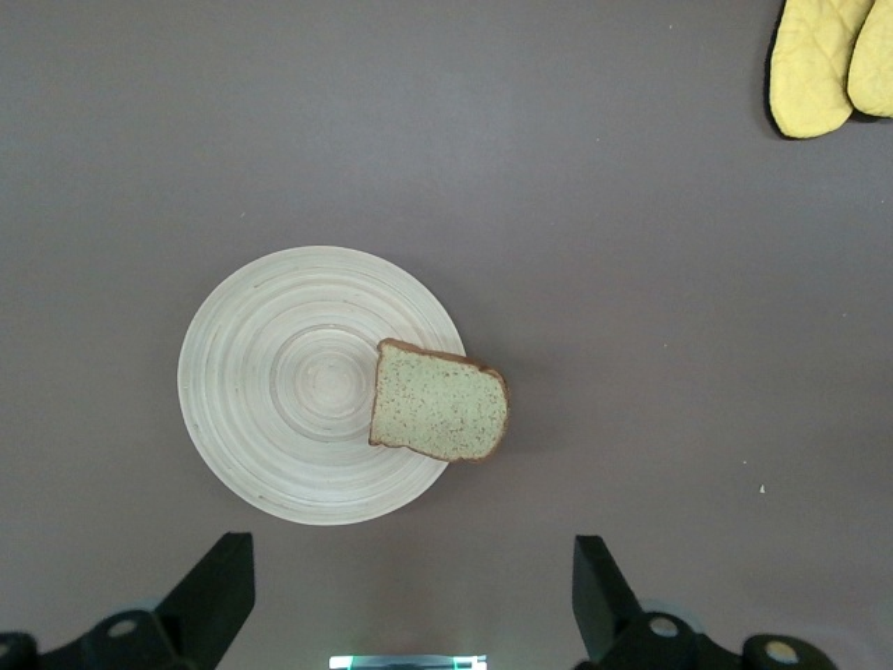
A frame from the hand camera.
Which vertical line of a 3x3 composition grid lies farther from the plate at (x=276, y=355): left or right?
right
For someone being photographed and looking back at this camera, is the plate at (x=276, y=355) on their left or right?
right
